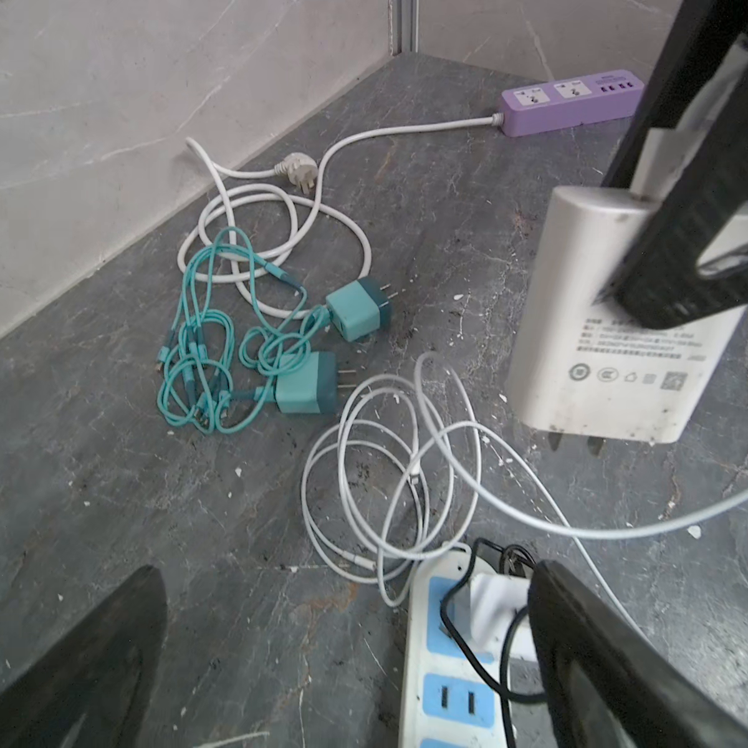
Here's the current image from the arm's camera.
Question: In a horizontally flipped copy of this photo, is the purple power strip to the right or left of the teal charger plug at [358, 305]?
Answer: left

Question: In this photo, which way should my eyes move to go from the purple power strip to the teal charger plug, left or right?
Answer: left

